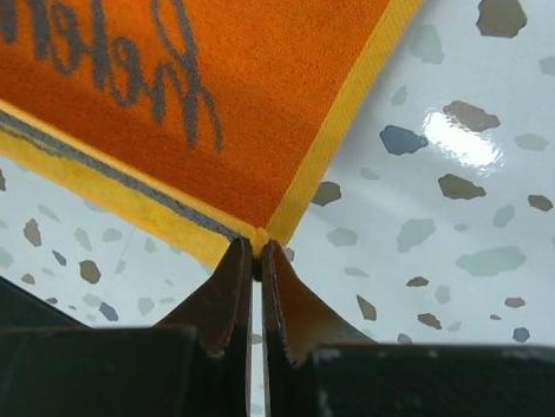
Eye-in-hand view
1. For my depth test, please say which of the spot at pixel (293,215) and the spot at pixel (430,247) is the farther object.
The spot at pixel (430,247).
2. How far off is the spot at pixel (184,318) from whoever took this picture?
About 8.3 cm.
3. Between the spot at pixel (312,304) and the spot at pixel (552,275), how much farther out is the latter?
About 11.4 cm.
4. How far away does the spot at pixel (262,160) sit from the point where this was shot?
About 18.2 cm.
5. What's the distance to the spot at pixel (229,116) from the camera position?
About 18.0 cm.
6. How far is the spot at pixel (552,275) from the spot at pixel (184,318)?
About 18.5 cm.
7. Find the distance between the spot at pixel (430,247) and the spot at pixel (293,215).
About 7.8 cm.
